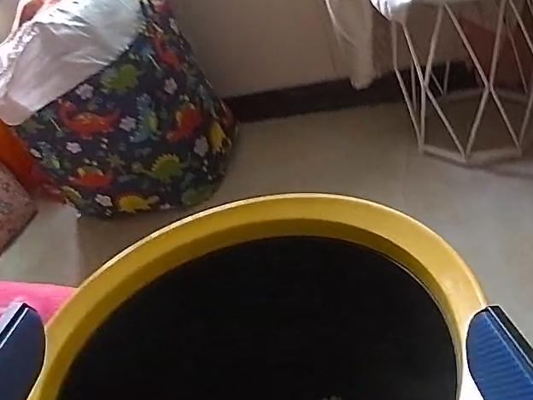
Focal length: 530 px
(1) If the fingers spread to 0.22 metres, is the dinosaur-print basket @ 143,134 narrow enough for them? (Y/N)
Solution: N.
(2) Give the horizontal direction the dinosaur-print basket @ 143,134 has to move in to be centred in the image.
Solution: Right.
